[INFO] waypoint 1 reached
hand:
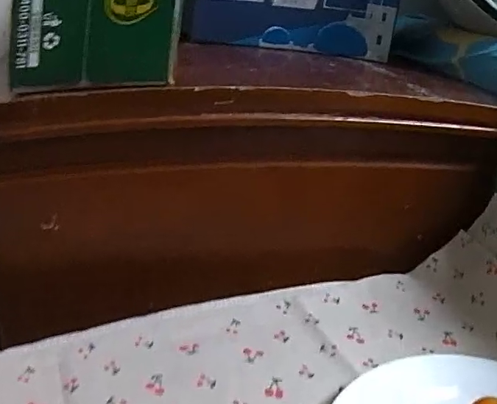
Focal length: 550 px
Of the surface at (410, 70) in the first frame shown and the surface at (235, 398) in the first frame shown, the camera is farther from the surface at (410, 70) in the first frame shown.
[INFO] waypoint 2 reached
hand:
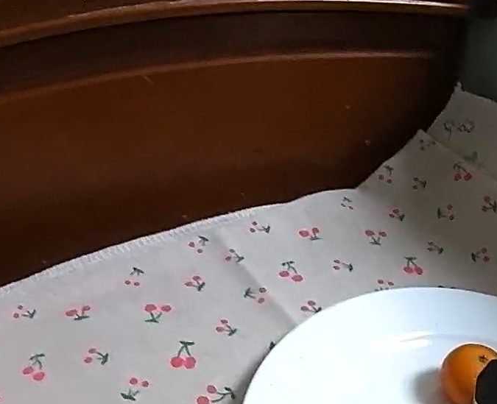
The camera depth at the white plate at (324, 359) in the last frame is 244 mm.
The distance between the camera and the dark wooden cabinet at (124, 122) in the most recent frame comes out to 334 mm.
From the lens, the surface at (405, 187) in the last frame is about 383 mm away.
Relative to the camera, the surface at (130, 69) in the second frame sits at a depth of 318 mm.
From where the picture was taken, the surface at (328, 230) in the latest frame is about 356 mm away.
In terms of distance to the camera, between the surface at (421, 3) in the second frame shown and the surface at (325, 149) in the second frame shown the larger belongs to the surface at (325, 149) in the second frame shown.
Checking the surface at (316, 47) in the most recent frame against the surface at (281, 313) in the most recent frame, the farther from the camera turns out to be the surface at (316, 47) in the most recent frame.
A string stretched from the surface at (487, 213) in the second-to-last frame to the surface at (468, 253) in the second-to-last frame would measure 42 mm.
